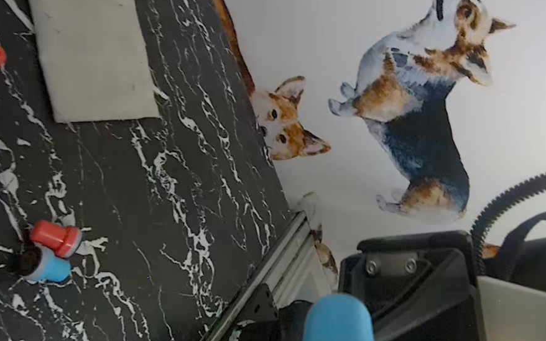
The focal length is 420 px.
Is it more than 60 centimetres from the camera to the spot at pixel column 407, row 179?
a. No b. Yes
b. Yes
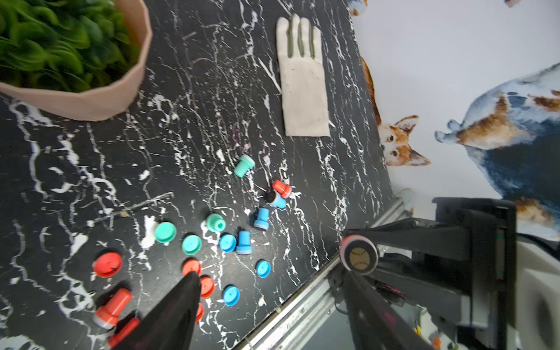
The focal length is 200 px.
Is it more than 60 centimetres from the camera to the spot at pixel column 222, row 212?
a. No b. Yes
a. No
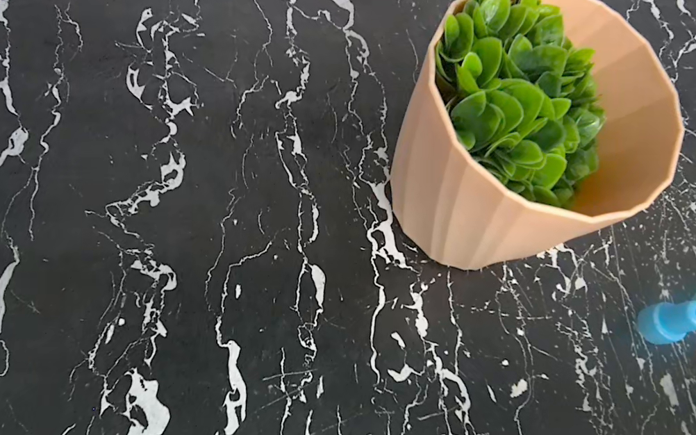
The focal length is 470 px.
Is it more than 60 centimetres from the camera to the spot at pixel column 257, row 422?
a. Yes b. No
b. No
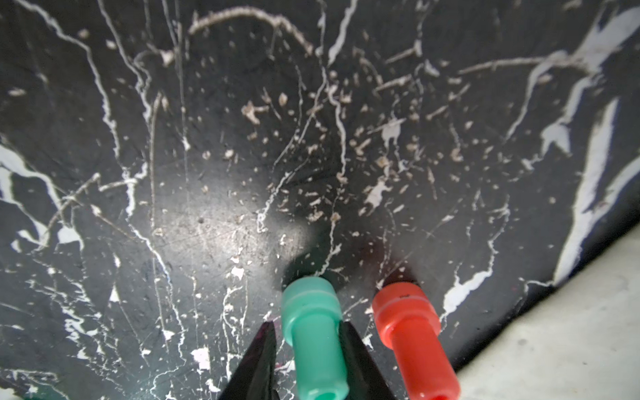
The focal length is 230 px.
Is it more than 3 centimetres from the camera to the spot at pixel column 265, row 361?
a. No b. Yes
b. Yes
